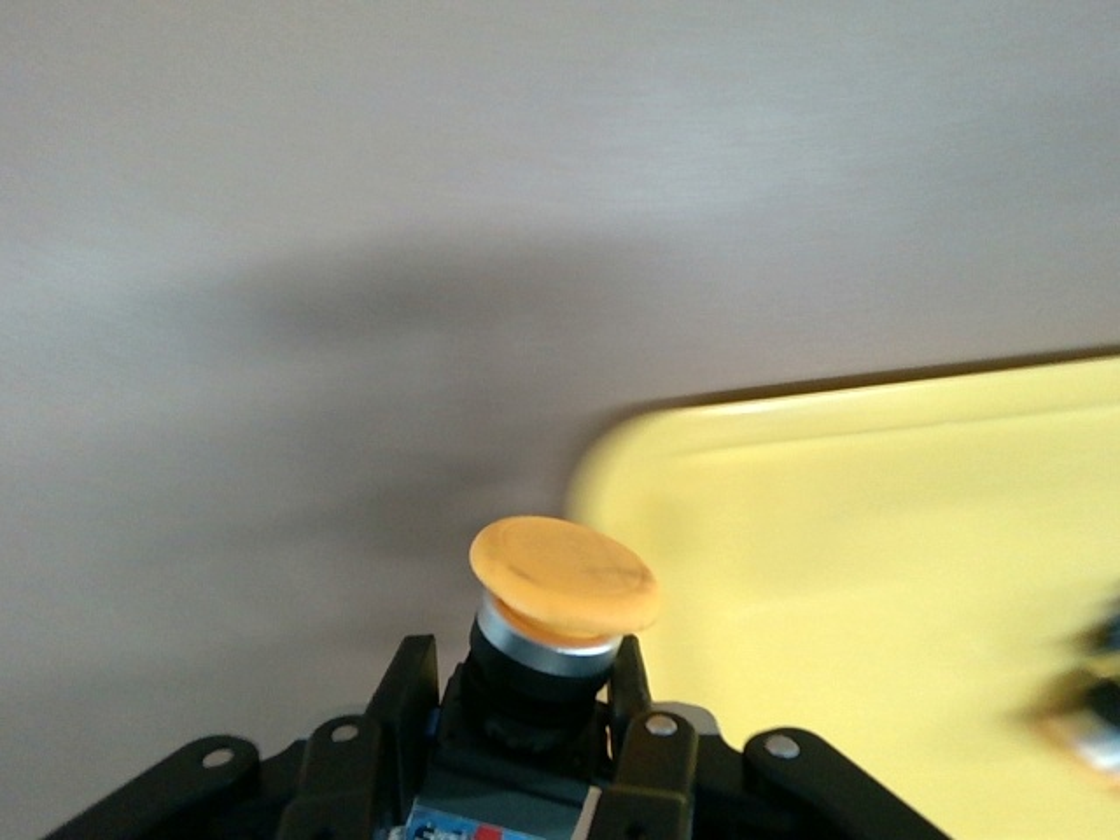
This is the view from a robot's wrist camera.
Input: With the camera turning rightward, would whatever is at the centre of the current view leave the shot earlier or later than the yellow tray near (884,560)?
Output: Earlier
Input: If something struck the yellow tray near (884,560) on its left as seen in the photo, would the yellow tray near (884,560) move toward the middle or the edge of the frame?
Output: The edge
